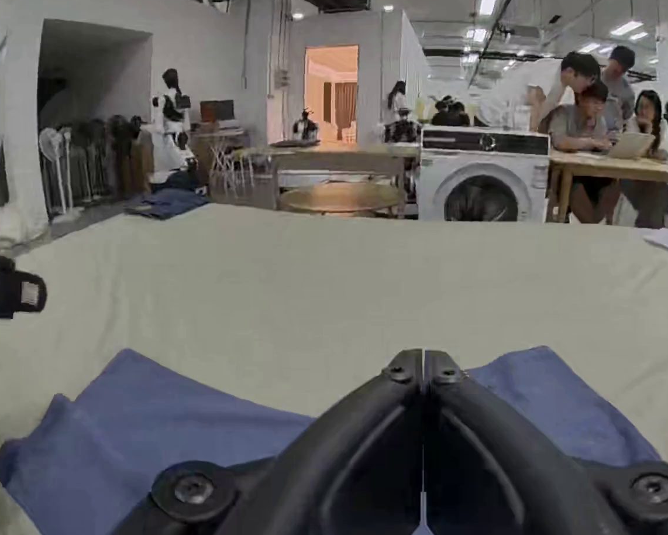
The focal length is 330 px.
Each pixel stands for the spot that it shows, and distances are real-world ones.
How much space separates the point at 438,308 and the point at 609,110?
2470 millimetres

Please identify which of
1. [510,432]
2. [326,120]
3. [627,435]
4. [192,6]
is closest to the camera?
[510,432]

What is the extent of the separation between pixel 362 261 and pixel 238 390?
0.41 m

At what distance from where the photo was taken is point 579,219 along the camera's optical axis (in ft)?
5.64

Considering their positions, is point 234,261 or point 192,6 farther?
point 192,6

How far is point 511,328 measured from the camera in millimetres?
448

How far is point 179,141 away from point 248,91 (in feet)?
9.14

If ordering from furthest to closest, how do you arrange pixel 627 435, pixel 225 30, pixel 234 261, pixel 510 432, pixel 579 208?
pixel 225 30 > pixel 579 208 > pixel 234 261 > pixel 627 435 > pixel 510 432

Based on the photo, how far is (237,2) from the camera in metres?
4.97

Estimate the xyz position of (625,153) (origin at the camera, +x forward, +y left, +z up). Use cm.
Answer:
(128.7, -163.0, 60.2)

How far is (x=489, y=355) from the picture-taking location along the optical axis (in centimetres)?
40.2

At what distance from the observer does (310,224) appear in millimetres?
1005

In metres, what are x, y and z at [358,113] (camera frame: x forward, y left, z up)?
(5.893, -0.373, 2.919)

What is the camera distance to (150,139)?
173.96 inches

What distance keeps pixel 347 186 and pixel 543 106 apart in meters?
1.39

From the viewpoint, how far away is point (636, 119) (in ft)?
4.70

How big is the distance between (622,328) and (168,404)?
2.109 ft

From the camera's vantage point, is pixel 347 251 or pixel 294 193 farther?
pixel 294 193

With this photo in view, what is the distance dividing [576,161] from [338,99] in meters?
5.99

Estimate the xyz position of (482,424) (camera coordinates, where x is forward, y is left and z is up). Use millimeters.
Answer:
(75, -35, -42)

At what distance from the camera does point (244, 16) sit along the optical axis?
5075 millimetres

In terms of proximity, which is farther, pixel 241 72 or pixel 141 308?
pixel 241 72

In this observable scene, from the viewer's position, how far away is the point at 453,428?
0.08m
